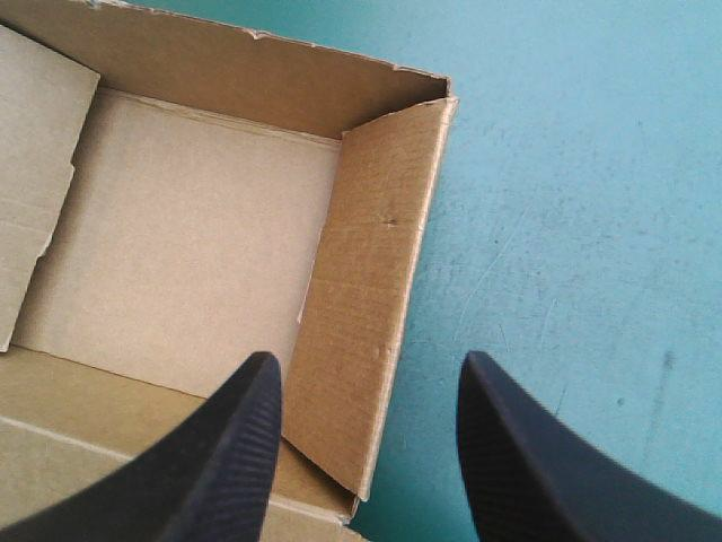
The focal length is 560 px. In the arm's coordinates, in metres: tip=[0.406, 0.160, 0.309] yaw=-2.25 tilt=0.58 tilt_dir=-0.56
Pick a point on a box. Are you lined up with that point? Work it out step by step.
Box: pixel (241, 211)
Where the gripper would land: (380, 380)
Offset right in the picture ≈ -0.089 m
Offset up in the picture ≈ 0.095 m
Picture right, in the arm's axes = (cos(yaw), sin(yaw)) = (cos(-2.25), sin(-2.25)) = (-0.628, -0.778)
Picture up, in the arm's axes = (-sin(yaw), cos(yaw)) = (0.778, -0.628)
Move = offset right × picture right + offset up × picture up = -0.089 × (-0.628, -0.778) + 0.095 × (0.778, -0.628) = (0.130, 0.010) m
Target = tip + move = (0.406, 0.160) + (0.130, 0.010) = (0.536, 0.170) m
Length of the move = √(0.130² + 0.010²) = 0.130 m
Lined up (within 0.02 m)? 0.130 ≥ 0.02, so no
